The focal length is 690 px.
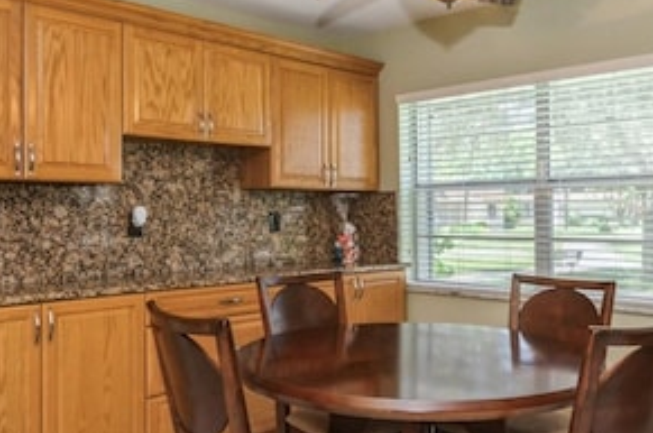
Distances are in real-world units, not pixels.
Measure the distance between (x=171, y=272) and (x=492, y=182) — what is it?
1924 mm

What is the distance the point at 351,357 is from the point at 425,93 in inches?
98.1

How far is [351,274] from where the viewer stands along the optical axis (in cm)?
407

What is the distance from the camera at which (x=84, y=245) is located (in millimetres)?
3538

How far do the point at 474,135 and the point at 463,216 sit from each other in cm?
50

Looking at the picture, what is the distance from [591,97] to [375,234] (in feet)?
5.50

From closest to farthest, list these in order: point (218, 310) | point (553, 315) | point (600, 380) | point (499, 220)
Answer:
point (600, 380), point (553, 315), point (218, 310), point (499, 220)

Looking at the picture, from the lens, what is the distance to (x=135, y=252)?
3.73m

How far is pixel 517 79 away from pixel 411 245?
1.27 meters

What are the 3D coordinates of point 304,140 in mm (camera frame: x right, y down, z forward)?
(-134, -461, 4185)

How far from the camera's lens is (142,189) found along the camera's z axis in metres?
3.77

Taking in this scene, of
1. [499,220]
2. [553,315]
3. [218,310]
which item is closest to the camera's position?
[553,315]

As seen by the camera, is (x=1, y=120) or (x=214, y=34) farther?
(x=214, y=34)

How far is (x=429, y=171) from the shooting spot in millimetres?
4448

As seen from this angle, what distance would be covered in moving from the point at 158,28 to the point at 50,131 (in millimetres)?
782

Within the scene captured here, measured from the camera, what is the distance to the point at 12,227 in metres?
3.30

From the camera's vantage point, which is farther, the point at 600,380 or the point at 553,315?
the point at 553,315

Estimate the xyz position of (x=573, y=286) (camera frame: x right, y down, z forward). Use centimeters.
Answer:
(100, 28, 280)

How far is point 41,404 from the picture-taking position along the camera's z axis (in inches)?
113

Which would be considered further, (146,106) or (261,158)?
(261,158)

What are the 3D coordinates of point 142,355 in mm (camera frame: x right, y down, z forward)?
(-831, 628, 3163)

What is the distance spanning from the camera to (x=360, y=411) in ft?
5.73

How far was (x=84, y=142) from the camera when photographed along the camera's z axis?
10.5 feet
